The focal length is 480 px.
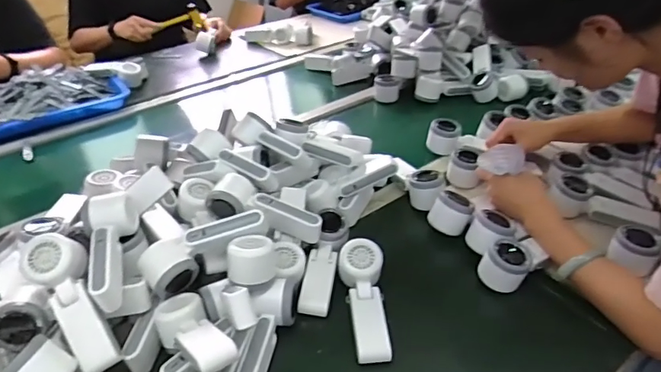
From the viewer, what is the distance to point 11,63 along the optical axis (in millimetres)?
1296

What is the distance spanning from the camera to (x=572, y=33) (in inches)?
21.29

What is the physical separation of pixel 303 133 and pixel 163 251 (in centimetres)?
33.4

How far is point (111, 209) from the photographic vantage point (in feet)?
1.991

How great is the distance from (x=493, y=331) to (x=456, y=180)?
31.0 centimetres

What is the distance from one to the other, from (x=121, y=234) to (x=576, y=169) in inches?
27.78

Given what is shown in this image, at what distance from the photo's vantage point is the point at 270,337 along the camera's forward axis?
1.917 ft

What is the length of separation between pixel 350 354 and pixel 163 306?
0.764 ft

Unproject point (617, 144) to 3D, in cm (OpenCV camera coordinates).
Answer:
(49.6, -7.2, 83.5)

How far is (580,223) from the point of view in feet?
2.630

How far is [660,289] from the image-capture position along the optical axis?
54.5 cm

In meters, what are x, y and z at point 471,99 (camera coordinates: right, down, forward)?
(0.333, -0.203, 1.136)

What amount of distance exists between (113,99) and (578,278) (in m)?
1.070

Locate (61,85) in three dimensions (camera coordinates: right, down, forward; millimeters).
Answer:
(-659, -245, 1181)

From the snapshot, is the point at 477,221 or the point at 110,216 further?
the point at 477,221

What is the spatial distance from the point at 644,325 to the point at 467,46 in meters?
0.842

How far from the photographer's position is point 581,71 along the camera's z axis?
0.588 meters

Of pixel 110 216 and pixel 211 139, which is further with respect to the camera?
pixel 211 139

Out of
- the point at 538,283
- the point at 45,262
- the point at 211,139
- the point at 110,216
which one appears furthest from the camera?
the point at 211,139

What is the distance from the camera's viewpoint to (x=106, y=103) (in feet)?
3.841

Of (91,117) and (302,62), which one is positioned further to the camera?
(302,62)

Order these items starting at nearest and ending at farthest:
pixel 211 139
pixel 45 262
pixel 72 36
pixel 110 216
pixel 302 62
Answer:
pixel 45 262
pixel 110 216
pixel 211 139
pixel 302 62
pixel 72 36

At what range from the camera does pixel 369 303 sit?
0.619m
